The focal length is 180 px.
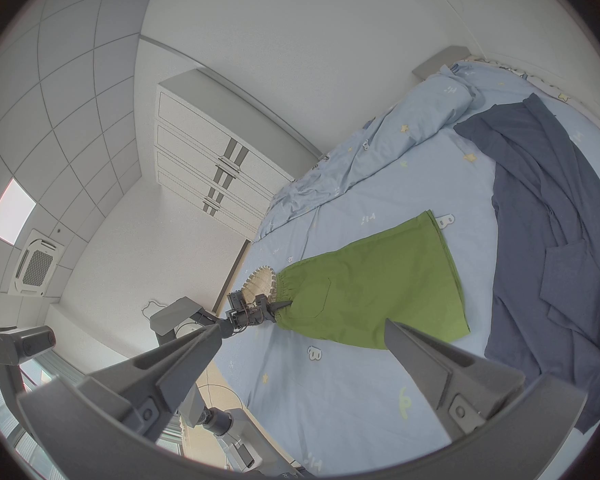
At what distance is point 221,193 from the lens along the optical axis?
1.957m

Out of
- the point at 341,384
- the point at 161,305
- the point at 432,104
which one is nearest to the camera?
the point at 341,384

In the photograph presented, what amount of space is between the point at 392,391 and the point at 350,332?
0.134 metres

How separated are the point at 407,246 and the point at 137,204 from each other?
14.503ft

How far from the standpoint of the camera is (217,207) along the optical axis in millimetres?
2246

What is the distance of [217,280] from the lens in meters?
3.409

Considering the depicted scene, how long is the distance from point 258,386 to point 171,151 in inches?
86.60

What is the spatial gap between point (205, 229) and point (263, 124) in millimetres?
2739

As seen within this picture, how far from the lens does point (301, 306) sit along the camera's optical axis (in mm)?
485

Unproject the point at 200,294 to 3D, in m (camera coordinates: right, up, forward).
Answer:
(-1.979, -1.089, 3.148)

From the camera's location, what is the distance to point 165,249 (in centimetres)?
296.5

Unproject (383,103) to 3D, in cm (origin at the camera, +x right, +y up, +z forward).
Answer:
(67.6, 110.7, 113.4)

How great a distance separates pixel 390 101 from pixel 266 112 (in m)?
1.127

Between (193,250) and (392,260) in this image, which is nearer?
(392,260)

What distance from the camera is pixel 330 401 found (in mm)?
287

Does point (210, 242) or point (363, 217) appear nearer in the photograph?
point (363, 217)

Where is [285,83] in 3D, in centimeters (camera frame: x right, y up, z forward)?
(-12.0, 135.0, 121.7)

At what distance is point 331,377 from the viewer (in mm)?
322

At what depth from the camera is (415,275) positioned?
29.5cm

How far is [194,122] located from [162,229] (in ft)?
8.920

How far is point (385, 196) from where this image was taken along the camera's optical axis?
1.666 feet

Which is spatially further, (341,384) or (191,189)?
(191,189)

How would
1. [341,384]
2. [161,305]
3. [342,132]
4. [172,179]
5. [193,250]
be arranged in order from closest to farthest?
1. [341,384]
2. [342,132]
3. [172,179]
4. [161,305]
5. [193,250]
